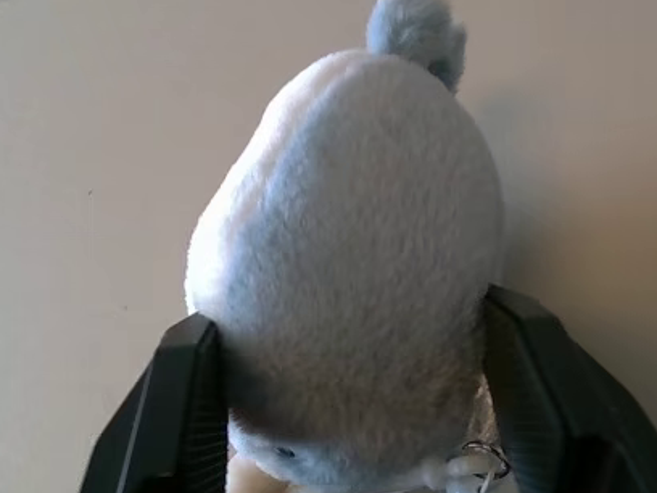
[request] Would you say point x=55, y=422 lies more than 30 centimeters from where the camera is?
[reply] no
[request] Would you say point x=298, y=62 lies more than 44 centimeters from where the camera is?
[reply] no
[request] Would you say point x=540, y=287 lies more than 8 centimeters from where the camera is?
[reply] yes
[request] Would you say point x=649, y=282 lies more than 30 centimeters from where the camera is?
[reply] no
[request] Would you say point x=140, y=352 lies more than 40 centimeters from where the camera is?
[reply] no
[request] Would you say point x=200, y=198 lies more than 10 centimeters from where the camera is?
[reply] yes
